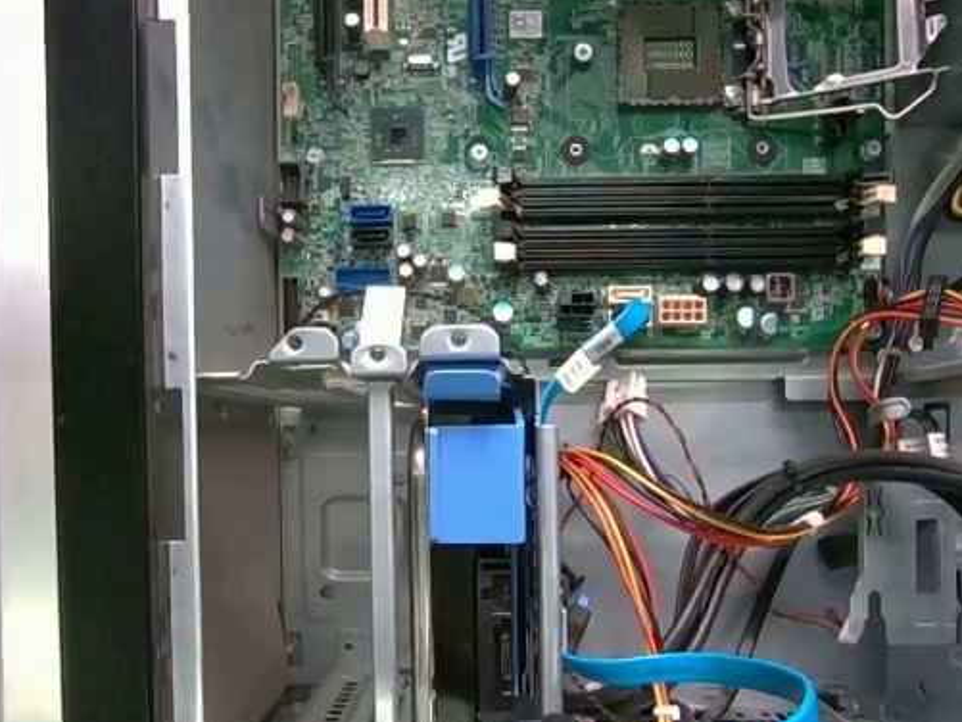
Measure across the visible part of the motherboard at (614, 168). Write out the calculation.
True size ~ 24.5 cm
Edge pixels: (279, 168), (886, 168)
Size in the image = 886 - 279 = 607 px
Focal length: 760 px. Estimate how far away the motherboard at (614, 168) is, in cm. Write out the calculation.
Depth = focal length * true size / size in the image = 760 * 24.5 / 607 = 30.7 cm
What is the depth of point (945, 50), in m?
0.277
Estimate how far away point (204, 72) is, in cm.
23.5
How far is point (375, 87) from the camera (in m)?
0.308
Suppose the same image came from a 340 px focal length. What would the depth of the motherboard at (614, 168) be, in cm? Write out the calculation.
Depth = focal length * true size / size in the image = 340 * 24.5 / 607 = 13.7 cm
